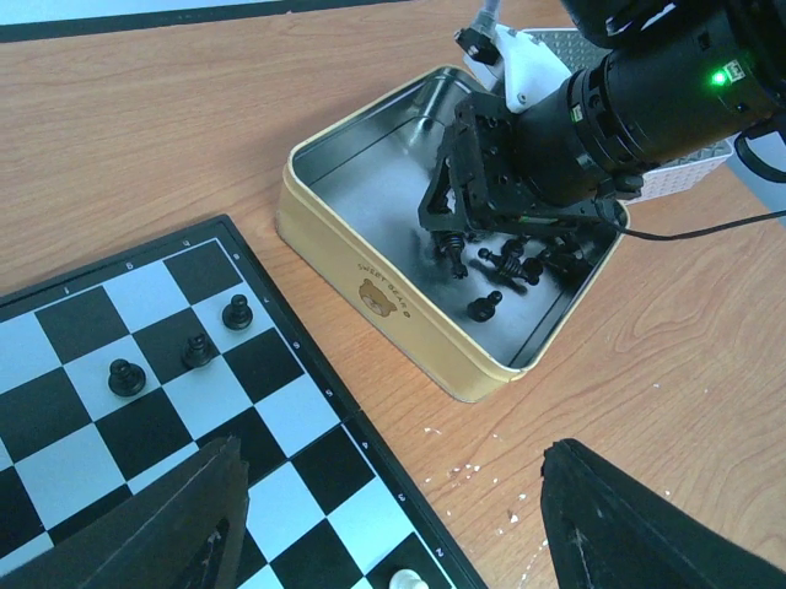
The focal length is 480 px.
In the wrist-mounted camera's picture, how far above or below the tool's aim does the board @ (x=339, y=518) appear? A rough figure will do.
Answer:
For the arm to point straight at the board, its up/down shift in the gripper's own frame is 12 centimeters down.
How far to the left or right of where the gripper is pointing is the board? A rough figure will do.
Answer:
The off-center distance of the board from the gripper centerline is 3 centimeters left.
Suppose you drive the end effector forward by 4.8 centimeters. Would you still come up short of the board? Return a boolean.
Answer:
True
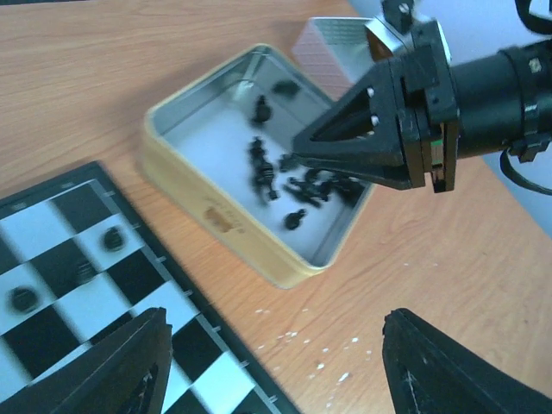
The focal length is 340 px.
How far to the left or right of where the gripper is pointing is the board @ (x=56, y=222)? A rough figure will do.
Answer:
The off-center distance of the board from the gripper centerline is 15 centimeters left.
Suppose you drive the end effector forward by 6.5 centimeters. Would you still come up short of the board? Return a boolean.
Answer:
True
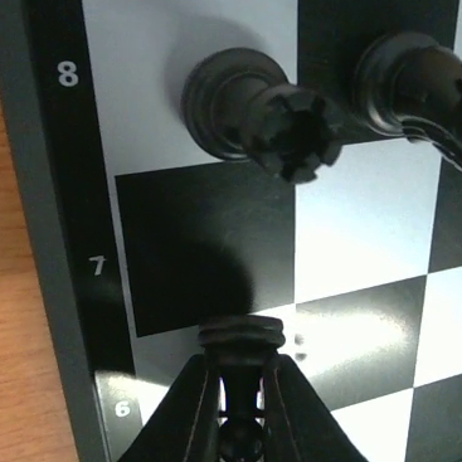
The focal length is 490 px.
How far to the left or right of where the gripper is pointing is the board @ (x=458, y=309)? A rough figure will do.
Answer:
The off-center distance of the board from the gripper centerline is 5 centimeters right.
Suppose you drive the end effector forward by 5.2 centimeters. Would you still come up short of the board? Return a boolean.
Answer:
False
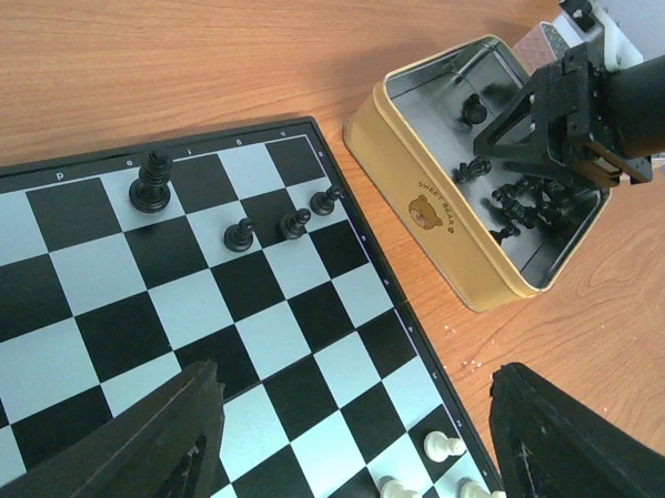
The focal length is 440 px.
How far to the left or right of where the gripper is pointing is the board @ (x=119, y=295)? A rough figure will do.
Answer:
The off-center distance of the board from the gripper centerline is 11 centimeters left.
Suppose you drive the end effector forward by 4 centimeters. Would you still come up short of the board? Return a boolean.
Answer:
True
